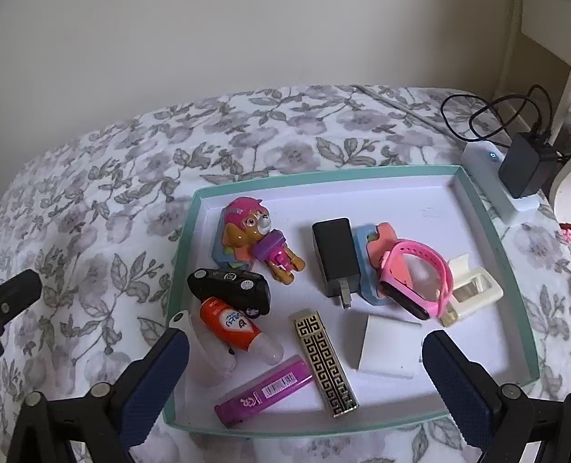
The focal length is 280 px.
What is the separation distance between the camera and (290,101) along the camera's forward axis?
43.2 centimetres

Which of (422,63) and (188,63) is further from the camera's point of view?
(188,63)

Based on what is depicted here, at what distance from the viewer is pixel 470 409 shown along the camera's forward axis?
2.27 inches

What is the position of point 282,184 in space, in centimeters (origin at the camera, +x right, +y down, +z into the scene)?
(-0.3, -4.9, 28.8)

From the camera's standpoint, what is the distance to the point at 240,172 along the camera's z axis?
1.114ft

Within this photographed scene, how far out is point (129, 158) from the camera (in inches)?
16.60

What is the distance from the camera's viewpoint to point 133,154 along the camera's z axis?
42.7cm

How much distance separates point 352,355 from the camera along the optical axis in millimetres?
196

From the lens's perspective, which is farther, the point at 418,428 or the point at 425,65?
the point at 425,65

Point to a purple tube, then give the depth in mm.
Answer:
(264, 391), 180 mm

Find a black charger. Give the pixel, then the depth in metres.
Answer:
(334,255), 0.207 metres

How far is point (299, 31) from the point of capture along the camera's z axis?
411 mm

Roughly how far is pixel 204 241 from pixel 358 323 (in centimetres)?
17.1

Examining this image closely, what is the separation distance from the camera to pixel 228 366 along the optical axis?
0.195m

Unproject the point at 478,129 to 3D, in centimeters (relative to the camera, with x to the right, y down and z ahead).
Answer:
(29.6, -16.6, 34.3)

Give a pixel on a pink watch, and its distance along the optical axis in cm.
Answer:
[416,278], 22.4 cm

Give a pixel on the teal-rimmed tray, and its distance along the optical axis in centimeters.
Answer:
(522,319), 16.1 centimeters

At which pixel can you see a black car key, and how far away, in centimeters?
(230, 290), 21.8 centimeters

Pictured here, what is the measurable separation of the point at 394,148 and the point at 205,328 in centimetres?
29.1

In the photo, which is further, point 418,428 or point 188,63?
point 188,63

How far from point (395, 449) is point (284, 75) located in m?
0.570

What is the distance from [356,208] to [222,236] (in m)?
0.135

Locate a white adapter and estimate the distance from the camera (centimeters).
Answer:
(385, 346), 17.1 centimeters
